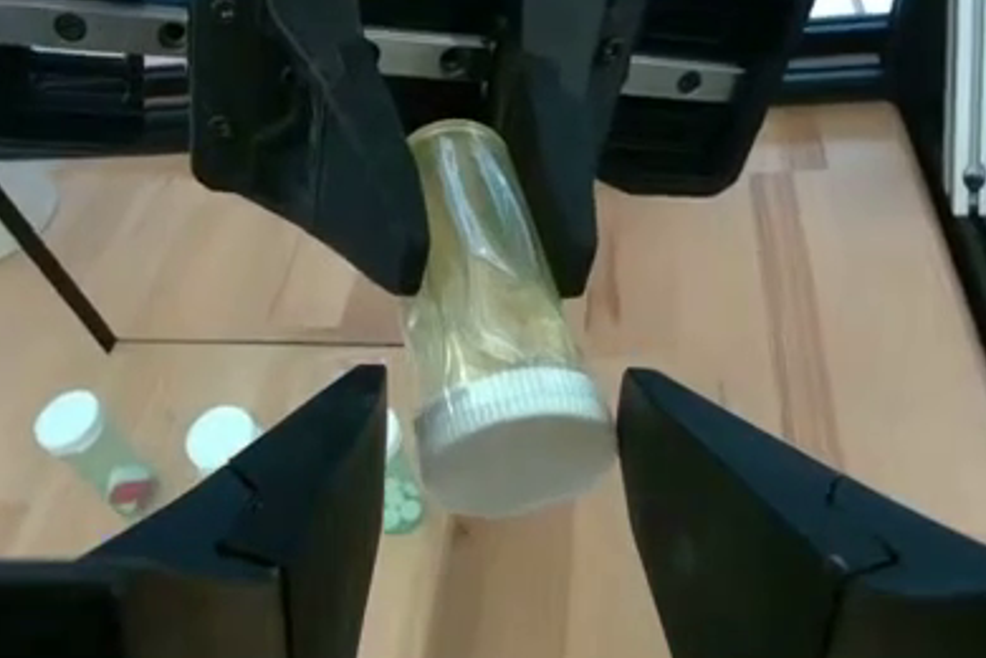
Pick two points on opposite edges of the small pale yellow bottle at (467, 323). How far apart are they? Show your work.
Actual size ≈ 2.2 cm
Edges: (407, 347), (556, 290)
Apparent size = √((556 − 407)² + (347 − 290)²) = 160 px
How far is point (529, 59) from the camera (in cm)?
15.6
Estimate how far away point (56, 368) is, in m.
0.500
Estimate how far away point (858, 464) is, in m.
0.364
